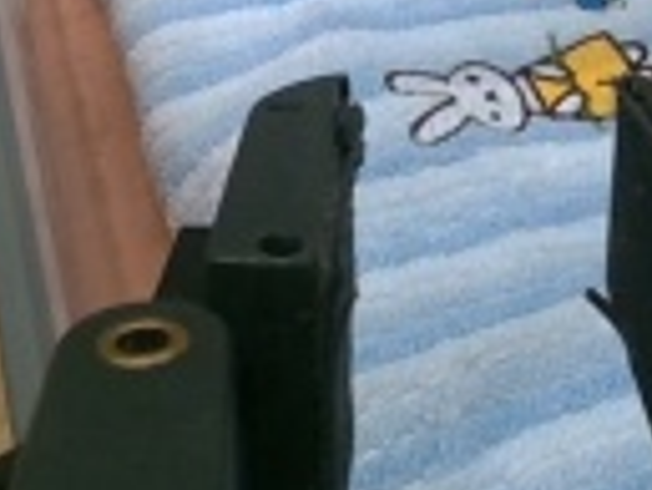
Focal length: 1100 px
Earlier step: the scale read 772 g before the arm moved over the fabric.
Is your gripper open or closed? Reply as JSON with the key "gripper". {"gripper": "open"}
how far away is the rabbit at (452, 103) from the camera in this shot 230 mm
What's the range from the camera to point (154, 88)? 232 mm
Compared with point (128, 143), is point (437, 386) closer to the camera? yes
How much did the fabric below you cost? Can't tell from the photo
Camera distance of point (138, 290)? 223 mm
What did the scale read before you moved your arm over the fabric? 772 g
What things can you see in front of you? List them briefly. Dark gripper fingers, blue striped fabric with a cartoon print, brown edge
